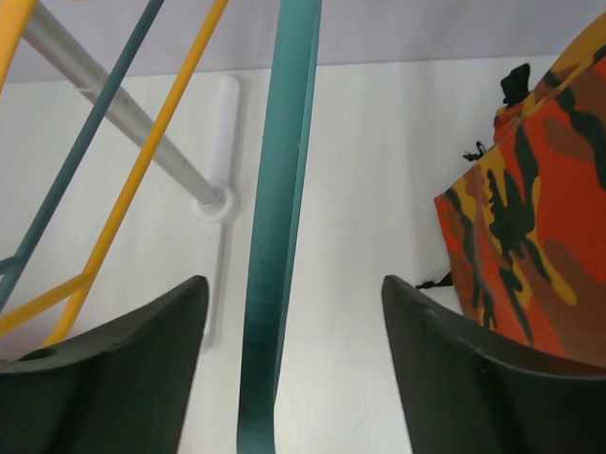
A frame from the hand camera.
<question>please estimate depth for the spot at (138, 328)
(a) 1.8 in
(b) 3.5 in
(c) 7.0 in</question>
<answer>b</answer>
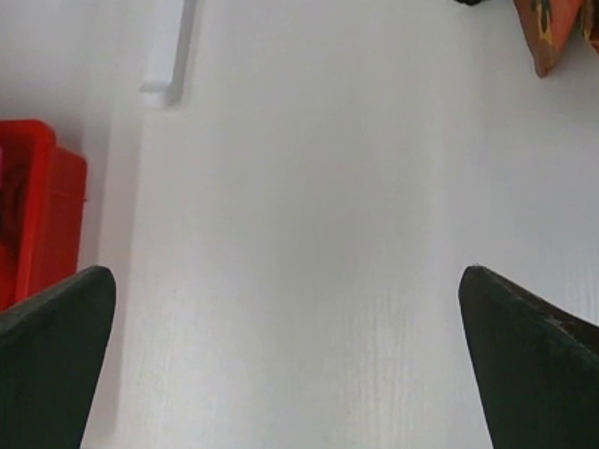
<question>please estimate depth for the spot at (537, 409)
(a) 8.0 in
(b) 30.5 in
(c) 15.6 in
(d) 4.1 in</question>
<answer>d</answer>
